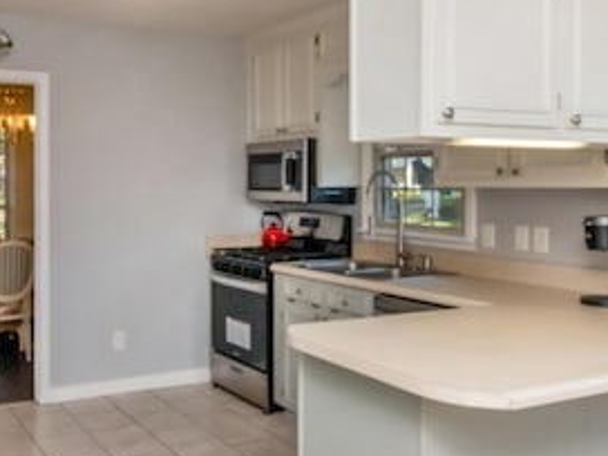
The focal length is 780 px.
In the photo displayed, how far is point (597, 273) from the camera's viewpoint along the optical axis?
3.22 meters

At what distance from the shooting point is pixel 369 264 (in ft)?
14.3

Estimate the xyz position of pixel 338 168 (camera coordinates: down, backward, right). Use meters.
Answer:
(-0.34, -4.54, 0.19)

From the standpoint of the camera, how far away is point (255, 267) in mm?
4517

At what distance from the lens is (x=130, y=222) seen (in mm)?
4872

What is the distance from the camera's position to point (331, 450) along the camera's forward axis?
7.53 ft

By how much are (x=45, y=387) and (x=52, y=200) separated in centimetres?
113

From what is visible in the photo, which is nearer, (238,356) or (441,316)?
(441,316)

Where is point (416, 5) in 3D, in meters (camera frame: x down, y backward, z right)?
(-0.57, -2.02, 0.28)

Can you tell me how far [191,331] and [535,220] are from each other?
8.12ft

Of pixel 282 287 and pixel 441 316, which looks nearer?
pixel 441 316

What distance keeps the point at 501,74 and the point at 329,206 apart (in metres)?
2.83

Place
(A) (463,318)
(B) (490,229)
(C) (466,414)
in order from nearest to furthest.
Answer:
(C) (466,414), (A) (463,318), (B) (490,229)

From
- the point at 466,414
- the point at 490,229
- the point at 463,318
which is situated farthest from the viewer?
the point at 490,229

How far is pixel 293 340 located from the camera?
2255mm

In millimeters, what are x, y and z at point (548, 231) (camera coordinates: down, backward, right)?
(13, -3467, 1045)

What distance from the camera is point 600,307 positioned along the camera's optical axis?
285cm

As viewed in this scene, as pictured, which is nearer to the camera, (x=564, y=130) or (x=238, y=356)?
(x=564, y=130)

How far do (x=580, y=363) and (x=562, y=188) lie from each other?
1.39 m

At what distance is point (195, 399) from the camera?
187 inches

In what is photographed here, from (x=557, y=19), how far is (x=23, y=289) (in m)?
4.42

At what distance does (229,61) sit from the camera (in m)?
5.21

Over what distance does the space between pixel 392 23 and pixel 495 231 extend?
186 centimetres
